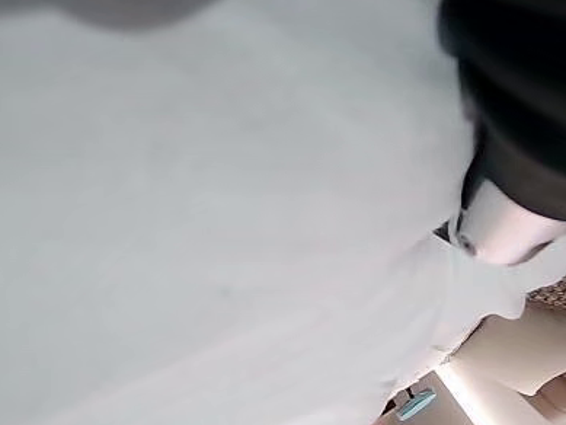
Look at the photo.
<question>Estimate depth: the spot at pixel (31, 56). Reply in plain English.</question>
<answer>I'd say 6.6 centimeters.</answer>
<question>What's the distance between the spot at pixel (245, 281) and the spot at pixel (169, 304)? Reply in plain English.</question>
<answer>1.8 centimeters</answer>
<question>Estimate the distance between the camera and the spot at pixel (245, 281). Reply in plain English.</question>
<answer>It's 10.5 centimeters away.</answer>
